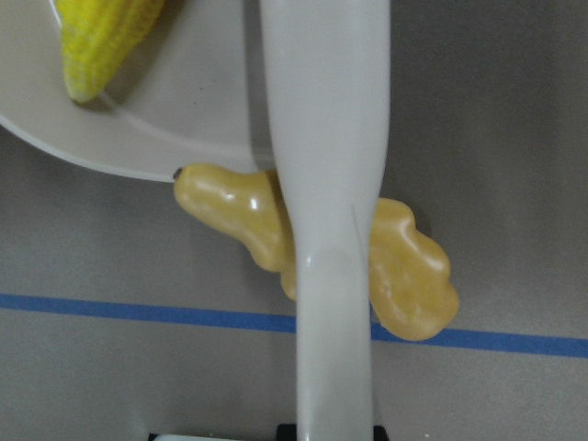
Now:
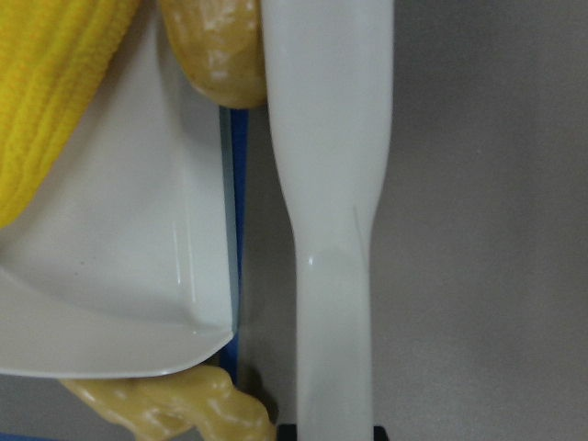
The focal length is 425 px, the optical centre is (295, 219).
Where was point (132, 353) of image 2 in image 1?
hidden
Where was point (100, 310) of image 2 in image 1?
[221, 145]
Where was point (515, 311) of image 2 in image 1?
out of view
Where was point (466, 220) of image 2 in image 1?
out of view
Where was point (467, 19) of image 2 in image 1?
out of view
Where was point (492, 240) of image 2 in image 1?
out of view
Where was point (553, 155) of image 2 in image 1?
out of view
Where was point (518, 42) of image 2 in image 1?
out of view
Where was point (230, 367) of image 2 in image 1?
hidden
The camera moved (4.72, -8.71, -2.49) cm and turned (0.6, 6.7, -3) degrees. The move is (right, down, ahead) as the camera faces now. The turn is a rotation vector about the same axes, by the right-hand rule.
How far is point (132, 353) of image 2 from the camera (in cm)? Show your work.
In image 1: hidden, so can't triangulate
Estimated depth ≈ 21.3 cm
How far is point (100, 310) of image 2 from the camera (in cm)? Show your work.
In image 1: (221, 145)
Lens distortion: small
Without the rotation = (221, 145) rotated by (-0.6, -6.7, 3) degrees = (173, 142)
Shift in y = 142 - 310 = -168 px
Pixels from centre = 142 - 219 = -77 px
Depth = (focal length × move down - pixels from centre × move ahead) / shift = (425 × (-8.71) - (-77) × (-2.49)) / (-168) = (-3701.75 - 191.73) / (-168) = -3893.48 / (-168) = 23.2 cm
